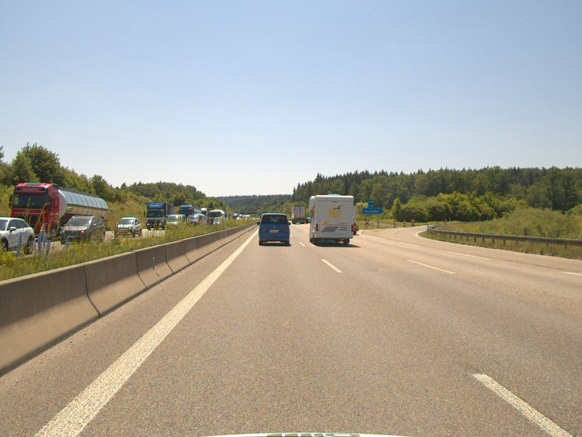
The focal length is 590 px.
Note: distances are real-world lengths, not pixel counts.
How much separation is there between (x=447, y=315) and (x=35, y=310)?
6287 mm

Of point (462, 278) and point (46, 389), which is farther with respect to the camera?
point (462, 278)

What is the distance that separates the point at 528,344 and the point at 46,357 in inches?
229

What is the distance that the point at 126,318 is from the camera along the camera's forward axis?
9.07 m

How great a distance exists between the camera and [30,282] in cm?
683

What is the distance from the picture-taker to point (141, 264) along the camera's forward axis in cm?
1289

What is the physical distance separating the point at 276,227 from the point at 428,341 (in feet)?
86.0

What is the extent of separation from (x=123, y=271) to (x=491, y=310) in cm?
679

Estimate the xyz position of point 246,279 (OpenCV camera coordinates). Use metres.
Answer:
(-1.13, 1.49, 15.02)

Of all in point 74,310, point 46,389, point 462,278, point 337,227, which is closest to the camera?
point 46,389

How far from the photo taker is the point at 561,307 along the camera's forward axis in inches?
420

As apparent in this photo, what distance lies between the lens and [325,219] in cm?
3453

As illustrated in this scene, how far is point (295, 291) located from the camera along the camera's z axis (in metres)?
12.5

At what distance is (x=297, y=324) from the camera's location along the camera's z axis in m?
8.68

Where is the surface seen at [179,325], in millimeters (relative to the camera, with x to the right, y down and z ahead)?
(-1610, 1480, 8492)

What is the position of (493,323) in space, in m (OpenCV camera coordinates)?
(3.05, 1.51, 8.90)

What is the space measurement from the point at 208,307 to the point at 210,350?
3.49m

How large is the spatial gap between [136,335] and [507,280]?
11134mm

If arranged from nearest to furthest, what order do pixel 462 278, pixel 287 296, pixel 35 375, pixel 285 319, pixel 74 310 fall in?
pixel 35 375 → pixel 74 310 → pixel 285 319 → pixel 287 296 → pixel 462 278

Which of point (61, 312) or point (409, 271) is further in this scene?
point (409, 271)

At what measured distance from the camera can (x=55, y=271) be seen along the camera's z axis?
7.70m

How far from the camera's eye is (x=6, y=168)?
72598 mm

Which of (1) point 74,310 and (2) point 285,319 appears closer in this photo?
(1) point 74,310
